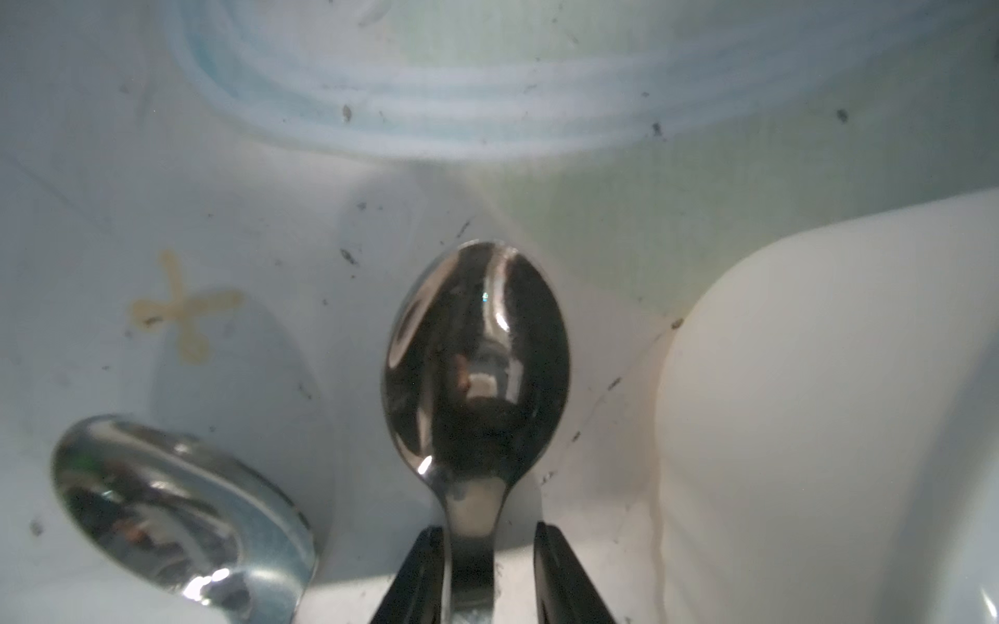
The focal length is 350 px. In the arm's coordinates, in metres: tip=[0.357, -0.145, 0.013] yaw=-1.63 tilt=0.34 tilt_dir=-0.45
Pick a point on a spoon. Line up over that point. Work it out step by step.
Spoon: pixel (476, 362)
Going straight down, the gripper lands at: (490, 528)
Error right in the picture ≈ -0.004 m
Error up in the picture ≈ 0.045 m
Picture right, in the arm's axes = (cos(yaw), sin(yaw)) = (cos(-1.63), sin(-1.63)) = (-0.059, -0.998)
Picture up, in the arm's axes = (-sin(yaw), cos(yaw)) = (0.998, -0.059)
Move = error right × picture right + error up × picture up = -0.004 × (-0.059, -0.998) + 0.045 × (0.998, -0.059) = (0.045, 0.001) m
New position = tip + move = (0.357, -0.145) + (0.045, 0.001) = (0.402, -0.144) m
Length of the move = √(0.045² + 0.001²) = 0.045 m
Already lined up (within 0.02 m)? 0.045 ≥ 0.02, so no
